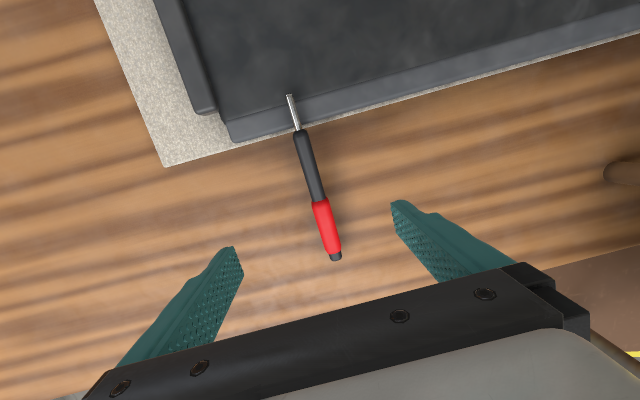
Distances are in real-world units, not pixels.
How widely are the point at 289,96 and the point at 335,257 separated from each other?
205 mm

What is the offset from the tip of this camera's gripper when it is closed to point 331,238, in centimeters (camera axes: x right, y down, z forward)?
(1.7, 2.0, 14.3)

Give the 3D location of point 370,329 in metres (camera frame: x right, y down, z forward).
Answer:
(0.012, 0.030, 0.062)

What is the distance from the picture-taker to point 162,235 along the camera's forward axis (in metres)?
0.353

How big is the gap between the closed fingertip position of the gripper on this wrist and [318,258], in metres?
0.194

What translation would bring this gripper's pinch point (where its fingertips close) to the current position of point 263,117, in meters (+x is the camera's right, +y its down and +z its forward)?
(-0.057, -0.115, 0.097)

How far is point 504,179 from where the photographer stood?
353 millimetres

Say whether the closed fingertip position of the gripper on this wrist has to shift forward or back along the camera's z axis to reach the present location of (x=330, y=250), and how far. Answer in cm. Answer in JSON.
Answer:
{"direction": "forward", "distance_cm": 15.2}

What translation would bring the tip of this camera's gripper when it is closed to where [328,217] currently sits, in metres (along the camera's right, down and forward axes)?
(0.013, -0.007, 0.129)

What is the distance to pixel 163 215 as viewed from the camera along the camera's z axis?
347mm

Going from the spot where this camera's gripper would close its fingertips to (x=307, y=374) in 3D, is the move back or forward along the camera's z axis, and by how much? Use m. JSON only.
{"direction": "back", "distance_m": 0.129}

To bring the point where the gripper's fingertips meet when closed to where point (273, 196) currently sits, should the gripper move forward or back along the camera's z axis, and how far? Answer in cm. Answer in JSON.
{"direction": "forward", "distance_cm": 16.3}

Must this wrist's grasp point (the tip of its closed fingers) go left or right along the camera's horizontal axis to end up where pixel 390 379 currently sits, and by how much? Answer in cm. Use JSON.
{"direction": "right", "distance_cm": 1.6}

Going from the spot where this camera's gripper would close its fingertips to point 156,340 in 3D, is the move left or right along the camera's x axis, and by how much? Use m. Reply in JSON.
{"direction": "left", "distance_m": 0.058}

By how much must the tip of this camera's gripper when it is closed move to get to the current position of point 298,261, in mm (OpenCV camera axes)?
(-27, 58, 186)

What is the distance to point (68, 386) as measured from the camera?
403mm

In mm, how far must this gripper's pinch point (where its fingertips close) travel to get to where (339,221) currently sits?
177

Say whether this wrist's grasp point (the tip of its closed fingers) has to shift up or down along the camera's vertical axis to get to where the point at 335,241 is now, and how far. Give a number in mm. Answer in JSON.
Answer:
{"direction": "down", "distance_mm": 24}
